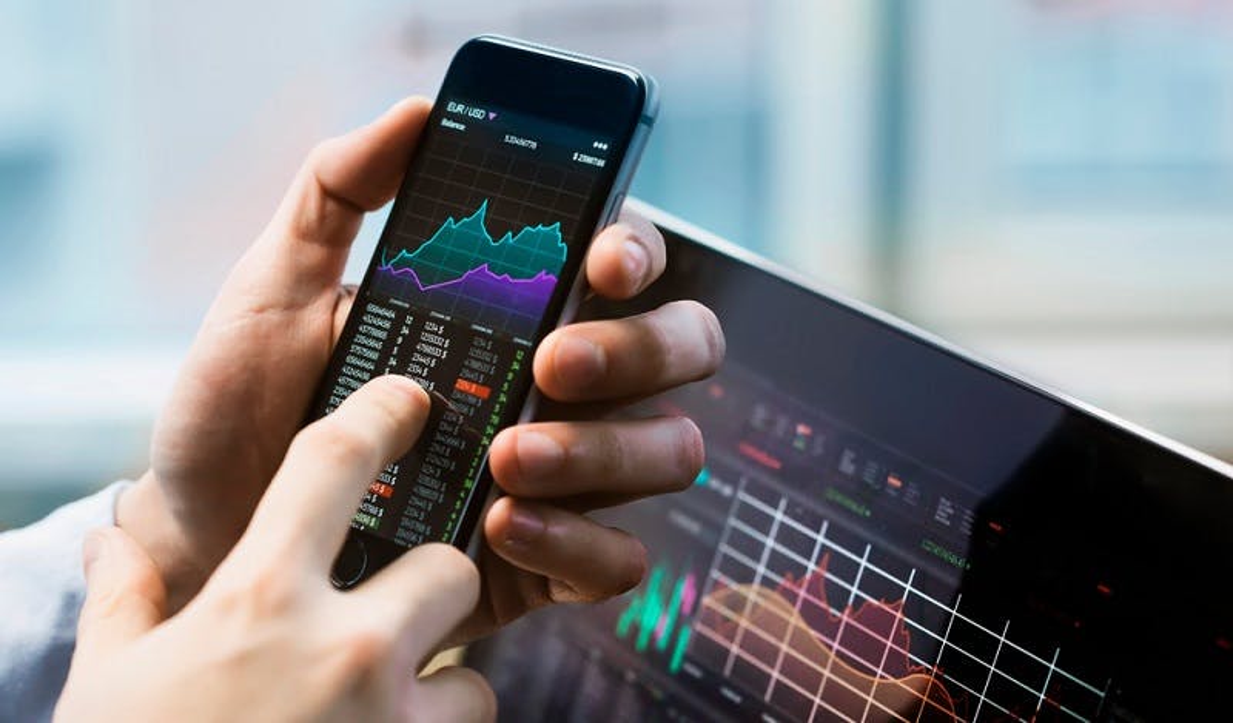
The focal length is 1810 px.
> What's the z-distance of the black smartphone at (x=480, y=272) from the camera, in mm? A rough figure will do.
Roughly 418 millimetres.
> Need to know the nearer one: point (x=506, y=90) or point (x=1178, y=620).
Point (x=1178, y=620).
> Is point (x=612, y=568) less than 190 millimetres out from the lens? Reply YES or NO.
NO.
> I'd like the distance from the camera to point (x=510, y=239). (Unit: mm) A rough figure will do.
Roughly 417 millimetres.
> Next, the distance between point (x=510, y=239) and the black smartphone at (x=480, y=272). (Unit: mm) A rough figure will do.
Roughly 10 millimetres.
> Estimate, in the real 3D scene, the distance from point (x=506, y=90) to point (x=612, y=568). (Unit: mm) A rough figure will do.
Roughly 115 millimetres.
